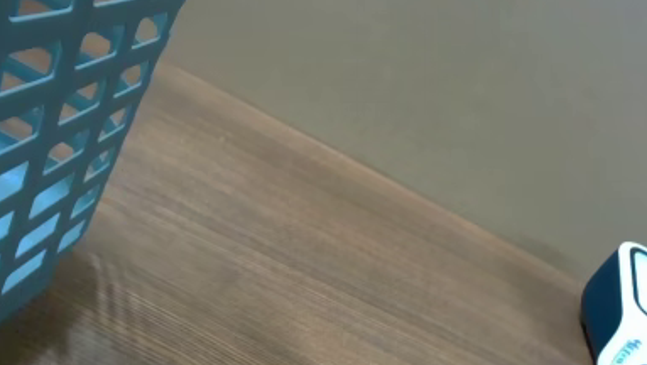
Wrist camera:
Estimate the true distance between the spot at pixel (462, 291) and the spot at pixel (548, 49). 25.6 centimetres
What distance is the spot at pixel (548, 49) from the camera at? 54.3 centimetres
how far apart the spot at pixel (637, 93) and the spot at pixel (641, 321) 23.0 centimetres
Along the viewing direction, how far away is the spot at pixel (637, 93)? 53.7 centimetres
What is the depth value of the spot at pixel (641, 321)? 44.8 centimetres
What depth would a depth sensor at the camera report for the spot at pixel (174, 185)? 44.0 centimetres
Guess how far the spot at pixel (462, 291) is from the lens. 49.1 centimetres
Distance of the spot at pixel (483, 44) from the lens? 55.5 centimetres
